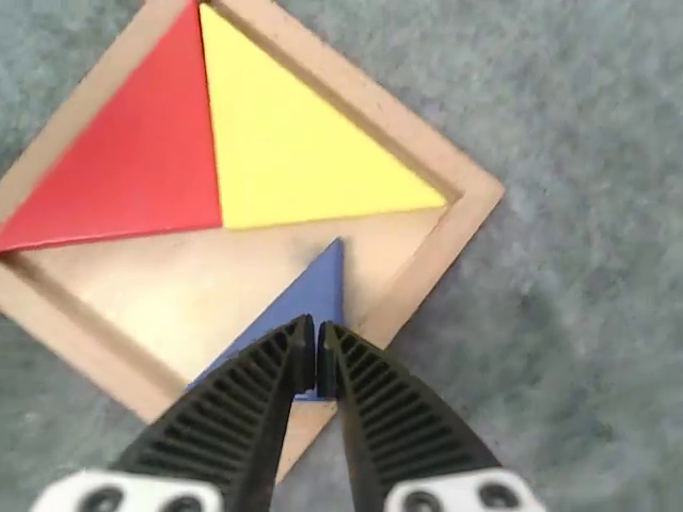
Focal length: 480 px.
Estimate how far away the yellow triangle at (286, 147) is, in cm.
15.6
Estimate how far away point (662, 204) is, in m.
0.166
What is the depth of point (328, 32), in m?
0.163
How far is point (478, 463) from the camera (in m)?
0.081
